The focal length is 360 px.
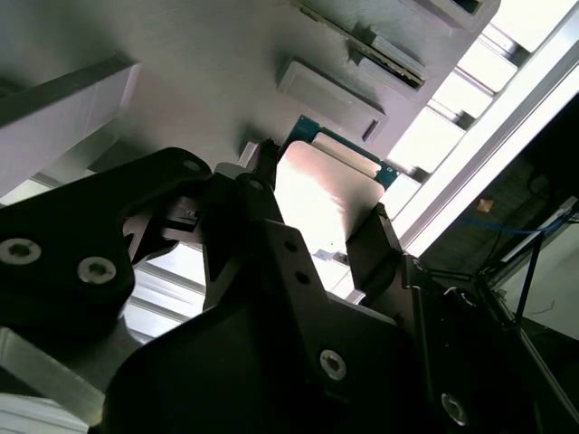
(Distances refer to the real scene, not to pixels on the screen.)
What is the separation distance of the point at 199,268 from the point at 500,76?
0.743 feet

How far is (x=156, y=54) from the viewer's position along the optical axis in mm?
179

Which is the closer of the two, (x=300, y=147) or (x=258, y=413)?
(x=258, y=413)

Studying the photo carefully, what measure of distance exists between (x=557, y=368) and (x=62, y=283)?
1.954m

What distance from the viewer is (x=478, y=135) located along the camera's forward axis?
206mm

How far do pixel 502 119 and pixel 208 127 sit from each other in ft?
0.544

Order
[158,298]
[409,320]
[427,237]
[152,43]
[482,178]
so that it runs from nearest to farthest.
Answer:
[409,320], [152,43], [482,178], [427,237], [158,298]

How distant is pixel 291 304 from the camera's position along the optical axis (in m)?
0.071

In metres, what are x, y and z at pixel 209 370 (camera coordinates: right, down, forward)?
(-0.013, 0.026, 0.060)

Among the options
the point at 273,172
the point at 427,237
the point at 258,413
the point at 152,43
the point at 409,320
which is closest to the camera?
the point at 258,413

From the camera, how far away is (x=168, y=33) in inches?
6.85

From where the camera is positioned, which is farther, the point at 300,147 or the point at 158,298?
the point at 158,298

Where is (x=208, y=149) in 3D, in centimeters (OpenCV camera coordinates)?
(-4.6, -3.8, 20.6)

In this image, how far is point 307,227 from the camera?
14.9 cm

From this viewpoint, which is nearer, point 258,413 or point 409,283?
point 258,413

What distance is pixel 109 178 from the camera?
8.9 cm

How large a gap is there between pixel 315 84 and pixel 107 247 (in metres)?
0.137

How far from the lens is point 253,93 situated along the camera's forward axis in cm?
18.9

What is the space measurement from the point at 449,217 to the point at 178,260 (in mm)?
191

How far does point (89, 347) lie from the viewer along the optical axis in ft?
0.200

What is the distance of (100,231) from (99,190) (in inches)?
0.61

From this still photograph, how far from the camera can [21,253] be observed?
2.43 inches

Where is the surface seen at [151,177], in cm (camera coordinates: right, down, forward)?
(-3.7, -1.0, 9.6)
